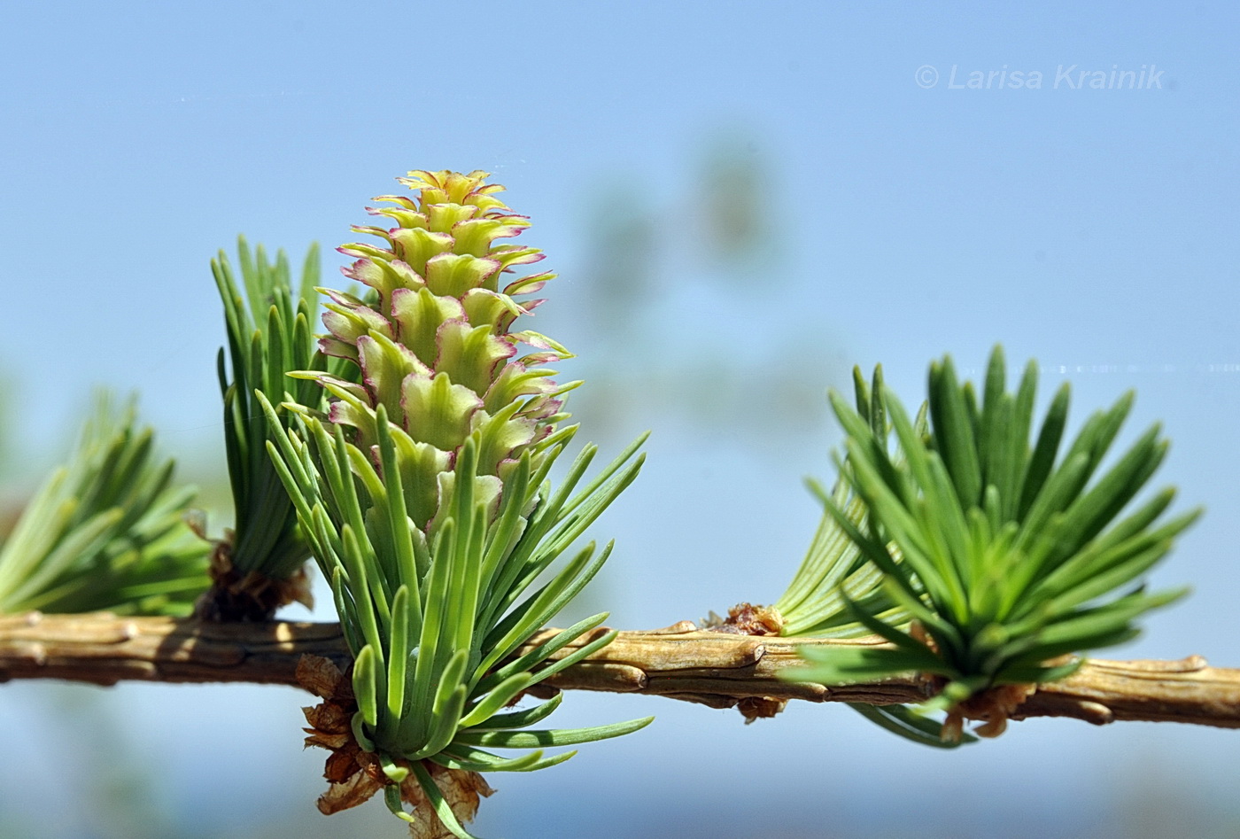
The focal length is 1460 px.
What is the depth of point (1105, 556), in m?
0.094
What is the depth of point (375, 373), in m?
0.118
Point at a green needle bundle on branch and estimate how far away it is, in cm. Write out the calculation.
Pixel: (997, 542)
Edge pixels: (864, 680), (1127, 397)
Apparent span = sqrt((1127 - 864)^2 + (680 - 397)^2) = 386 px
True span: about 2.6 cm
Depth = focal length * true span / apparent span = 1460 * 2.6 / 386 = 9.8 cm
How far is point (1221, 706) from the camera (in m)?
0.107
